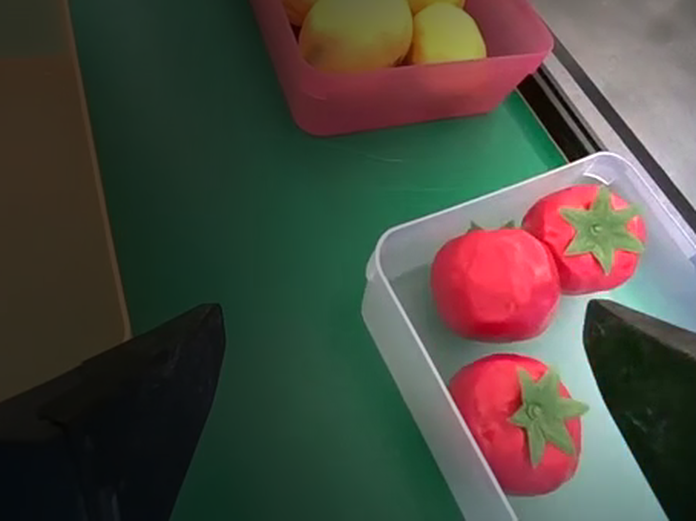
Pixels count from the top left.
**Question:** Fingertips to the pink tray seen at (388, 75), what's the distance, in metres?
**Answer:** About 0.228 m.

